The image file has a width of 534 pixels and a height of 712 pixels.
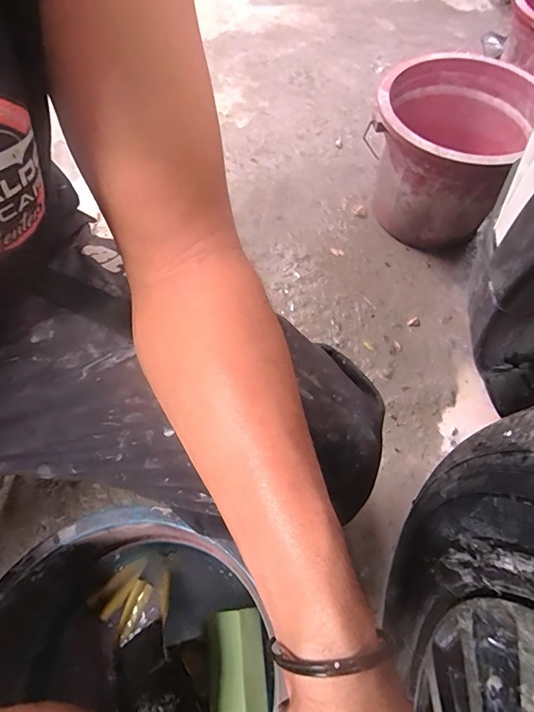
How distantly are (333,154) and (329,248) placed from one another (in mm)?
251

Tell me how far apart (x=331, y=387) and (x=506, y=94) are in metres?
0.67

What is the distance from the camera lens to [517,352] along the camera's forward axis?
0.35m

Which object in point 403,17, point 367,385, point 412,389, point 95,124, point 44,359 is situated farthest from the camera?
point 403,17

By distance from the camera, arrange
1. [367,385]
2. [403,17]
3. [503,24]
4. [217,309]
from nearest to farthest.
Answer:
1. [217,309]
2. [367,385]
3. [503,24]
4. [403,17]

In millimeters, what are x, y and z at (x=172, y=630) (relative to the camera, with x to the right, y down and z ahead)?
(-93, 271, 418)

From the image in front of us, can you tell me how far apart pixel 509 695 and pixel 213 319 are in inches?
10.85

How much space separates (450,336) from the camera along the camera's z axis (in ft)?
2.23

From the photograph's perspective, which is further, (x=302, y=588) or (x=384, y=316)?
(x=384, y=316)

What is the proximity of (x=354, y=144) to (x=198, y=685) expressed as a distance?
946mm

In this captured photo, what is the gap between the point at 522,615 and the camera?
211mm

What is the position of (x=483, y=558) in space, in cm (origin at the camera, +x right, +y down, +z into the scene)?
(12.4, 11.6, 23.6)

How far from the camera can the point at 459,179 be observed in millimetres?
605

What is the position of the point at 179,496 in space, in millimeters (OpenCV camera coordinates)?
(-65, 105, 315)

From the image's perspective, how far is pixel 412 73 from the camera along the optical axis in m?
0.70

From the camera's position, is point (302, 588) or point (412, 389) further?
point (412, 389)

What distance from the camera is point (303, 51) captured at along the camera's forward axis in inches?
40.52

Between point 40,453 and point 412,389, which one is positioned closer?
point 40,453

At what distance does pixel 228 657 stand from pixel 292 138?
3.046ft

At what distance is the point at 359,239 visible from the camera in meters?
0.79

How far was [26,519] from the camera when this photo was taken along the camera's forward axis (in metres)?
0.58

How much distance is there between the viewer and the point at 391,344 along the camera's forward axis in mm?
683

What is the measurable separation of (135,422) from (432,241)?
0.64 meters
